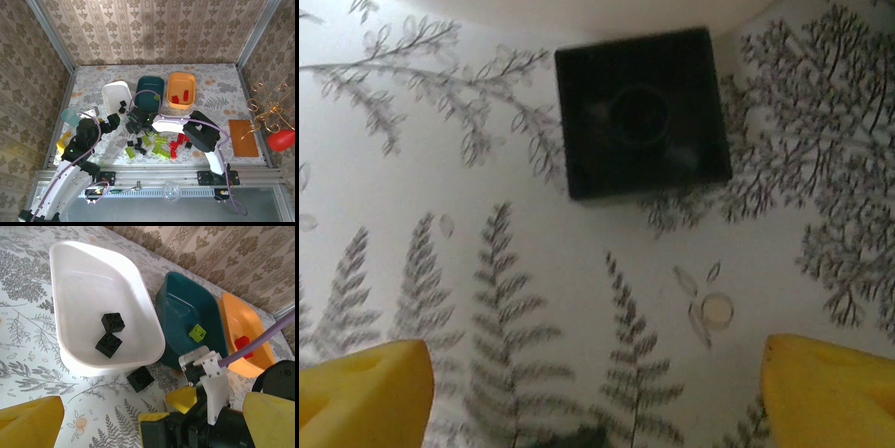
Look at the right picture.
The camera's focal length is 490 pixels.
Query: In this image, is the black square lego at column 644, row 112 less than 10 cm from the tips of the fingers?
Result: Yes
